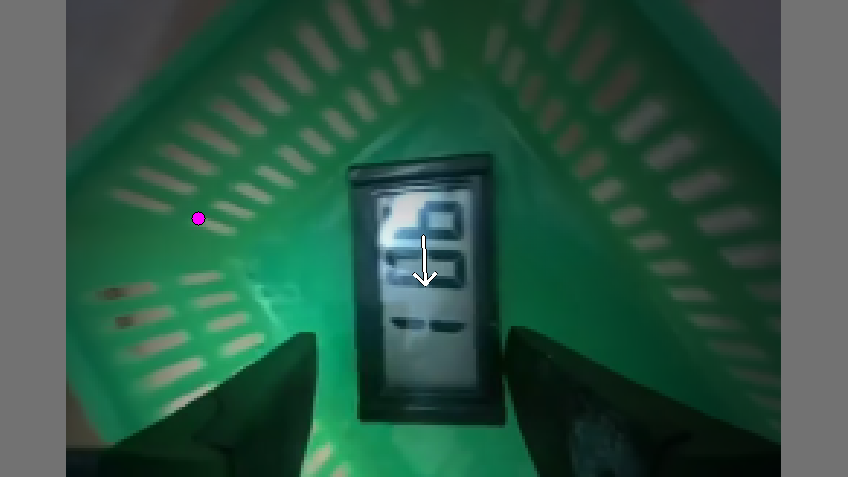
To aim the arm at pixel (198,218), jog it 5.2 cm left and 2.8 cm up.
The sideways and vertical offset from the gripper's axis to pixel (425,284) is 0.1 cm right and 1.8 cm up.
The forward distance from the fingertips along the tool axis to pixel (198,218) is 1.2 cm.
